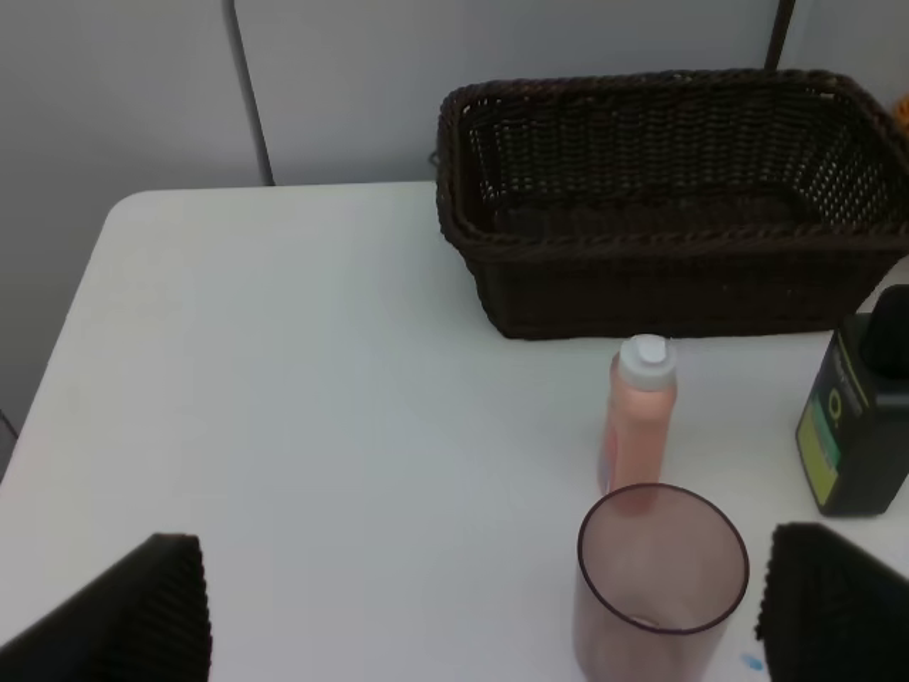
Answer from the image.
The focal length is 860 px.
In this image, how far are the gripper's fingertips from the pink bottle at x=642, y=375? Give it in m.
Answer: The pink bottle at x=642, y=375 is 0.304 m away.
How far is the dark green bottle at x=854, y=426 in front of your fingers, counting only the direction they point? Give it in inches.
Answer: 10.8 in in the pointing direction.
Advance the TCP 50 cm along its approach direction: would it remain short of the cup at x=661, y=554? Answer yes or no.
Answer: no
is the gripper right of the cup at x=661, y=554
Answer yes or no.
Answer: no
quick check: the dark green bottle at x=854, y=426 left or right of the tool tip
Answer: Confirmed: right.
